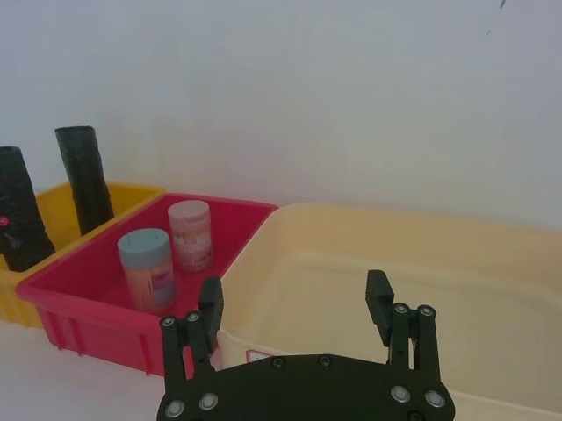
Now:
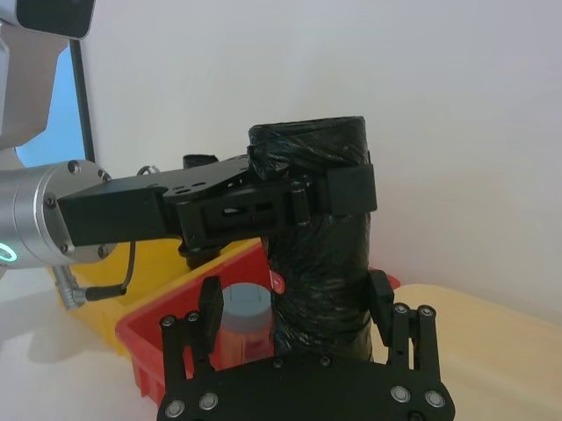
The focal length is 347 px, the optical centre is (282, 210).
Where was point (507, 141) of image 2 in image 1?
[337, 75]
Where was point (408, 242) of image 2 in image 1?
[283, 175]
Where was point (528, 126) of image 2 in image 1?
[348, 61]
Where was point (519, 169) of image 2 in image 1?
[349, 97]
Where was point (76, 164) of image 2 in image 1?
out of view
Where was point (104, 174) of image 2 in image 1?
out of view
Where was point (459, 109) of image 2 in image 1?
[298, 53]
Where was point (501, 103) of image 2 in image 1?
[327, 45]
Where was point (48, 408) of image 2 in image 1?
out of view
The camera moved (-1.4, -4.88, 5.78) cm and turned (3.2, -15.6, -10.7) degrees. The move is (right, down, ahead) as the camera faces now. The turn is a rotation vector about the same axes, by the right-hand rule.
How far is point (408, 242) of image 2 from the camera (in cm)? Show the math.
Same point in image 1: (283, 175)
Lens distortion: small
With the camera's turn undone = (283, 175) rotated by (-3.2, 15.6, 10.7) degrees = (384, 203)
Parallax in y = 203 - 242 = -39 px
Pixels from centre = 203 - 210 = -7 px
Depth = (focal length × move down - pixels from centre × move ahead) / parallax = (347 × (-4.88) - (-7) × 5.78) / (-39) = (-1693.36 - (-40.46)) / (-39) = -1652.9 / (-39) = 42.4 cm
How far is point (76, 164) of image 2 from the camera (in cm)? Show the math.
Same point in image 1: out of view, so can't triangulate
Depth ≈ 18.3 cm
